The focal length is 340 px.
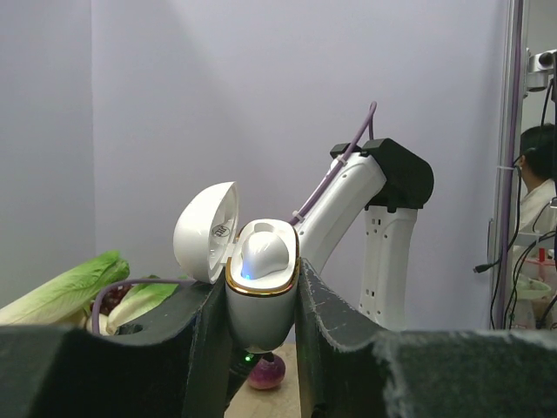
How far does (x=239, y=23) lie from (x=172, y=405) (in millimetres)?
918

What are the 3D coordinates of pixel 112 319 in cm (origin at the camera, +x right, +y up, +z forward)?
(-31.8, -19.9, 62.4)

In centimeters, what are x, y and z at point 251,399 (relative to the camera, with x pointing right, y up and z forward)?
(-5.6, -32.5, 58.6)

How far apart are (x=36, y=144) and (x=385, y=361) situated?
3.189 ft

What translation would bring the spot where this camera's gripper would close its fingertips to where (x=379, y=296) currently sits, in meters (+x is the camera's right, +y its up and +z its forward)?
(0.141, -0.094, 0.325)

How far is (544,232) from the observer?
700 millimetres

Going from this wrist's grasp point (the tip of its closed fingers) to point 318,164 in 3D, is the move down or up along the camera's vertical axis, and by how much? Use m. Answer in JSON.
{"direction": "up", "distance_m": 0.138}

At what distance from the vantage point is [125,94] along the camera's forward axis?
914 mm

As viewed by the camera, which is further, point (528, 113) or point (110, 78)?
point (110, 78)

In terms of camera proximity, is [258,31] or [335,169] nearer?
[335,169]

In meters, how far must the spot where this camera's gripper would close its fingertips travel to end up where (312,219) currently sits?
0.25

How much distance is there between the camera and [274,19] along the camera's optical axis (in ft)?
2.65

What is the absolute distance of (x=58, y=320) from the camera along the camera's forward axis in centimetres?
64.2

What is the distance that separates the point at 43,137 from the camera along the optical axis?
0.80m

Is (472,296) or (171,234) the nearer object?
(472,296)

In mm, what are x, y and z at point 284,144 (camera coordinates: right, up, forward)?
(0, 164, 825)

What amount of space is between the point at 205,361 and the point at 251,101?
2.689 ft

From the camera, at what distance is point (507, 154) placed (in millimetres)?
686

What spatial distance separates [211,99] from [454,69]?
1.864ft

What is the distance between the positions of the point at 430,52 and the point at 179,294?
0.82m

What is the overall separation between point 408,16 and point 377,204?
20.28 inches

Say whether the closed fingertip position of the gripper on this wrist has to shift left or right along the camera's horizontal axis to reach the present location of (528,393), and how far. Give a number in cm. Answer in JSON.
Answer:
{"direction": "right", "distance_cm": 3.0}

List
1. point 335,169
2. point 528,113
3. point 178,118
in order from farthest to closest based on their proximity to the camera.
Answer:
point 178,118 > point 528,113 > point 335,169

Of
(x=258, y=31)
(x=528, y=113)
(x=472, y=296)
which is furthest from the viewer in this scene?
(x=258, y=31)

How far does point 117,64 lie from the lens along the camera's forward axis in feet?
3.00

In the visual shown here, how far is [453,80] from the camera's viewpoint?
0.73 meters

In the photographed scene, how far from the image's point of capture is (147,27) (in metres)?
0.89
